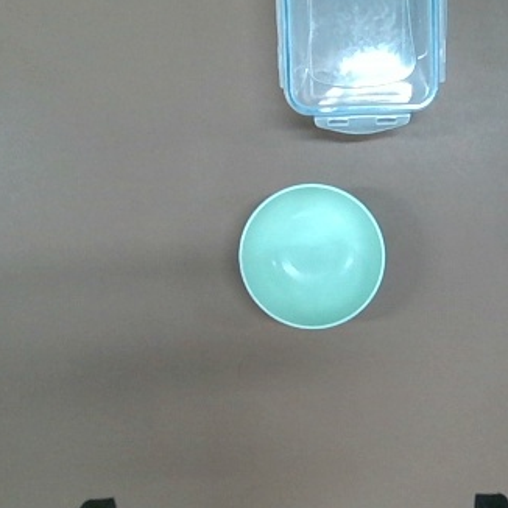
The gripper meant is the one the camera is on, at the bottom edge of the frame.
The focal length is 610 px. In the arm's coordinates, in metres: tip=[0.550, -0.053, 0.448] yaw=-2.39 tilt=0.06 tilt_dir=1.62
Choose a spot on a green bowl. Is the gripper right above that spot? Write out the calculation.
Green bowl: at (310, 242)
Where the gripper would land: (340, 274)
Gap right in the image ≈ -0.029 m
Gap up in the image ≈ 0.032 m
Image right, in the arm's axes = (cos(yaw), sin(yaw)) = (cos(-2.39), sin(-2.39)) = (-0.731, -0.683)
Image up, in the arm's axes = (-sin(yaw), cos(yaw)) = (0.683, -0.731)
Move = gap right · image right + gap up · image up = -0.029 · (-0.731, -0.683) + 0.032 · (0.683, -0.731) = (0.043, -0.004) m
Goal = tip + move = (0.550, -0.053) + (0.043, -0.004) = (0.593, -0.057) m
Distance to move = √(0.043² + (-0.004)²) = 0.043 m
Lined up (within 0.02 m)? 0.043 ≥ 0.02, so no
